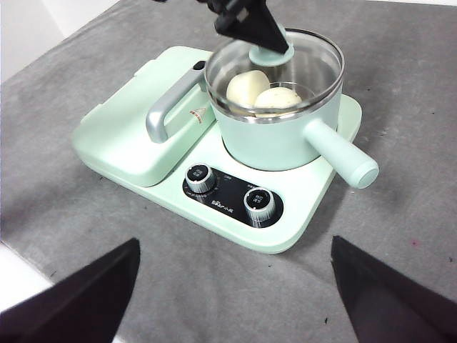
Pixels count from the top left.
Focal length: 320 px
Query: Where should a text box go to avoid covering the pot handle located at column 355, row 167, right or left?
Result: left
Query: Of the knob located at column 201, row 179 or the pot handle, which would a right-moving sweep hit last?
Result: the pot handle
